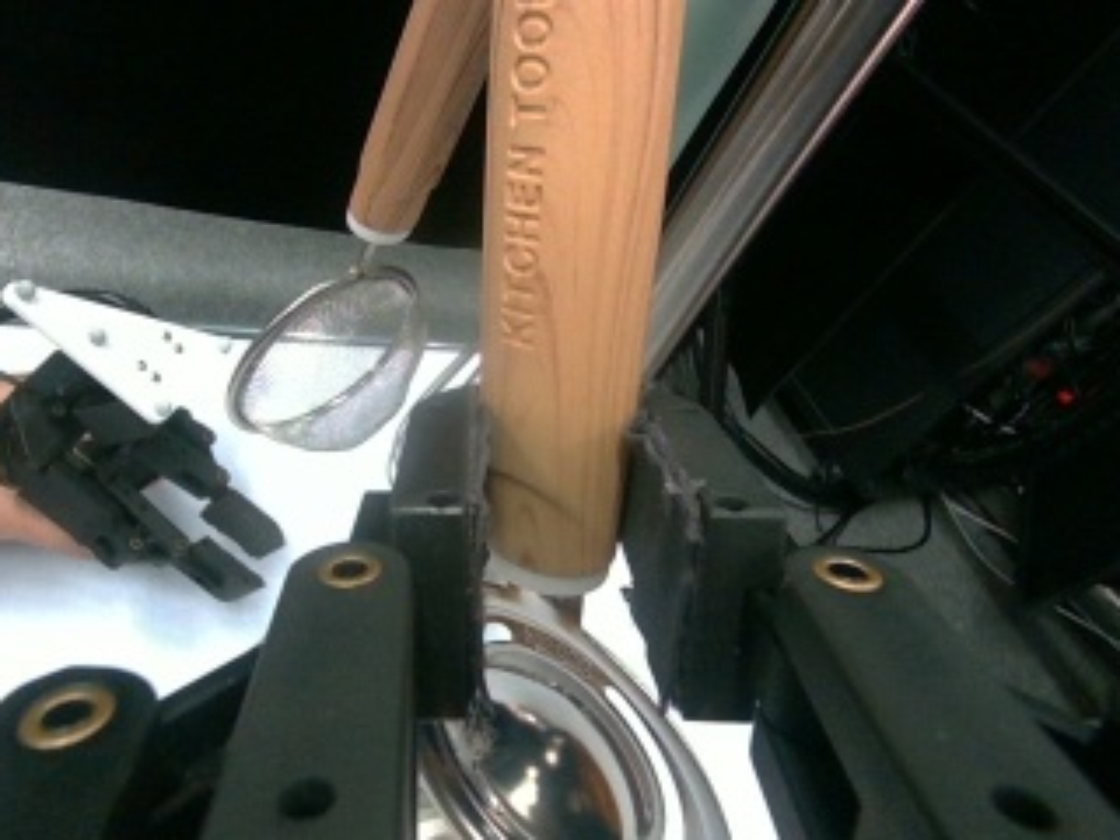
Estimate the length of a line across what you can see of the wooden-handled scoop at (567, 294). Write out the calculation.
Actual span: about 2.0 cm
Edges: (485, 288), (649, 300)
Span in pixels = sqrt((649 - 485)^2 + (300 - 288)^2) = 164 px
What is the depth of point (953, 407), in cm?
140.1
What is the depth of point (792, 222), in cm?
146.1
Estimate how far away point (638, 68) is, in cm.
8.2
